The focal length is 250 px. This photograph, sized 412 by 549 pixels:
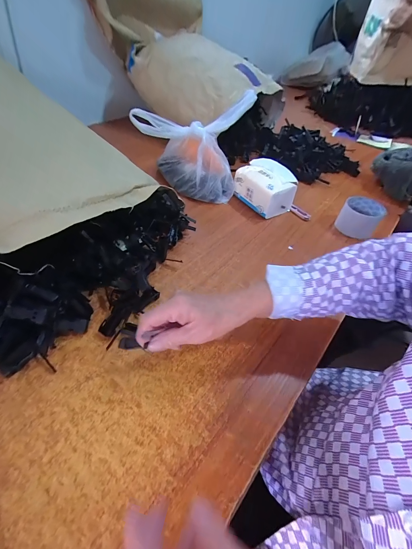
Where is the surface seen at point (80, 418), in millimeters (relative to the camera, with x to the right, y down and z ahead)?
(-151, 175, 299)

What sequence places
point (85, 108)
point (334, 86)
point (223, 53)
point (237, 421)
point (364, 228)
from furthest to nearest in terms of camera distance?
point (334, 86) → point (85, 108) → point (223, 53) → point (364, 228) → point (237, 421)

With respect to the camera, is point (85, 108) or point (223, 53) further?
point (85, 108)

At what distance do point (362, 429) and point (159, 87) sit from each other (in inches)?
37.53

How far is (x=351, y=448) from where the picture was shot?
0.26 metres

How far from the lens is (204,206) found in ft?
2.01

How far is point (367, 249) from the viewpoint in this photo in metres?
0.31

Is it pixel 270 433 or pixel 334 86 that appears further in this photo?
pixel 334 86

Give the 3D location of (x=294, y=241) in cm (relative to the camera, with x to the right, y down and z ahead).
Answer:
(19.6, -7.3, 54.8)

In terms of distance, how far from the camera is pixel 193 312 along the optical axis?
28.3 centimetres

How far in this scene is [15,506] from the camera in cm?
24.6

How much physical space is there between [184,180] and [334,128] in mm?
811

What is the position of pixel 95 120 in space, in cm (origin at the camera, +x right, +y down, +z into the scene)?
(-42.3, -59.1, 95.3)

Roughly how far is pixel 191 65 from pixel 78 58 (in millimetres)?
385

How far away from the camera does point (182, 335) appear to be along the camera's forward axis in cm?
28.7

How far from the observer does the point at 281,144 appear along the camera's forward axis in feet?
2.56

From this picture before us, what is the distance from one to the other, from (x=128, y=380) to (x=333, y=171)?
81.1 centimetres

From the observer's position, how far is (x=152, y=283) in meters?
0.45

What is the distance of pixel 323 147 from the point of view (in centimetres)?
79.9

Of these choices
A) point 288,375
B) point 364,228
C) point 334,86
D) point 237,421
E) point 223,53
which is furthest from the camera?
point 334,86

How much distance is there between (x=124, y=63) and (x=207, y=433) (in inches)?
41.82

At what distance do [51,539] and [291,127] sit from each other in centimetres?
100.4

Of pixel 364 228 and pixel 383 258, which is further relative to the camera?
pixel 364 228
